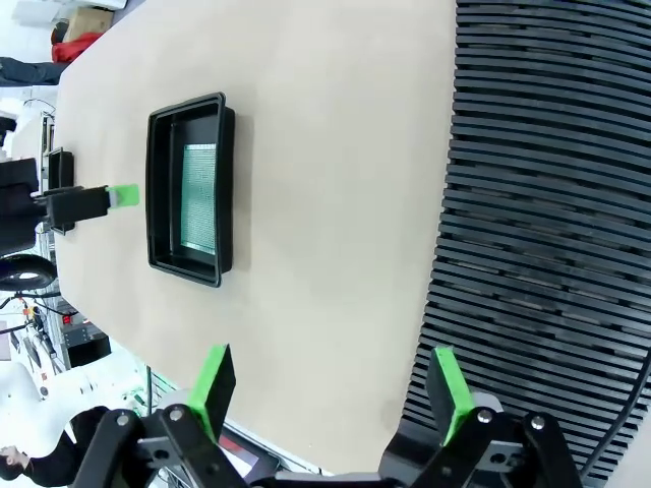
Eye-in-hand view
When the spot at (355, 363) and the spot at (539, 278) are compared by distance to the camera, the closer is the spot at (539, 278).
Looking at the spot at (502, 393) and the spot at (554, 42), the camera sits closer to the spot at (554, 42).
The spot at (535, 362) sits 0.20 m from the camera.
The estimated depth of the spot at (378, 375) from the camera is 0.30 m.
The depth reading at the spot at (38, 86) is 2.29 m.
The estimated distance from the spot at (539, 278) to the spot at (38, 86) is 3.75 m.
